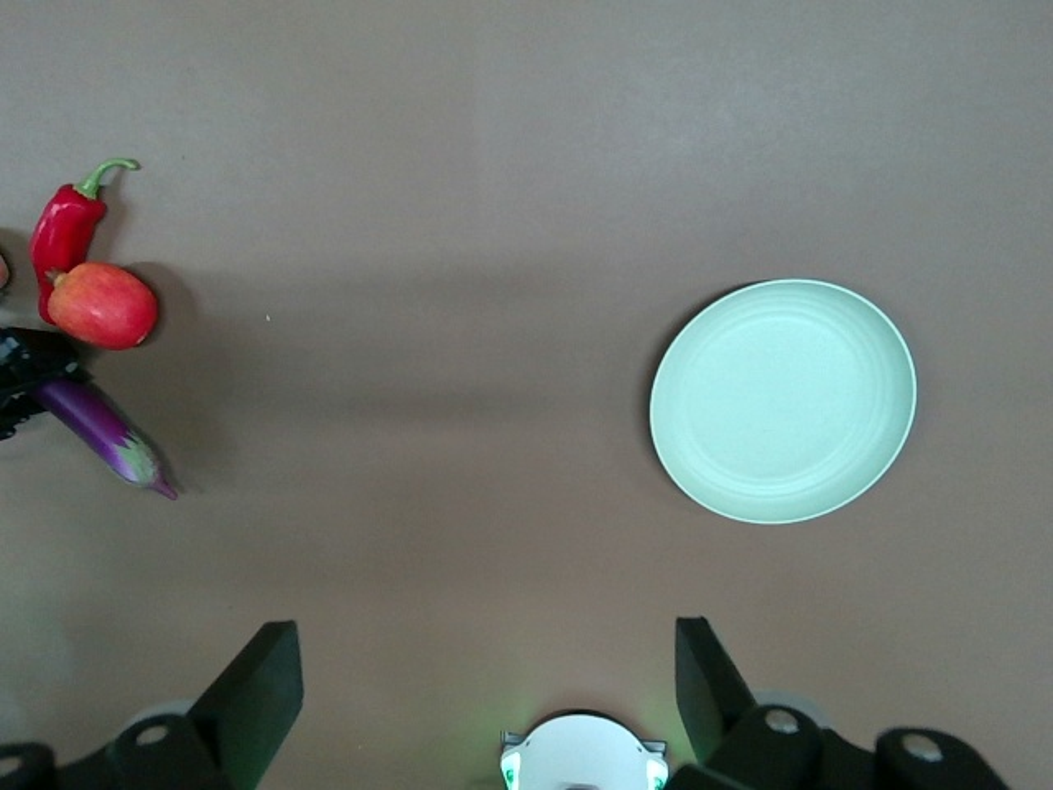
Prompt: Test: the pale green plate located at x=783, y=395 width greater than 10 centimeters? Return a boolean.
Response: True

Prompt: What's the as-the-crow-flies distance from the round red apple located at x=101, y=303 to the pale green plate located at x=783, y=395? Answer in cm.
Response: 59.7 centimeters.

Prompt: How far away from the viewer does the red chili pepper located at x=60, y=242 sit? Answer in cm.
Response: 54.9 centimeters.

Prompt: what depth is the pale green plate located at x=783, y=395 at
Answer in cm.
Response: 56.5 centimeters.

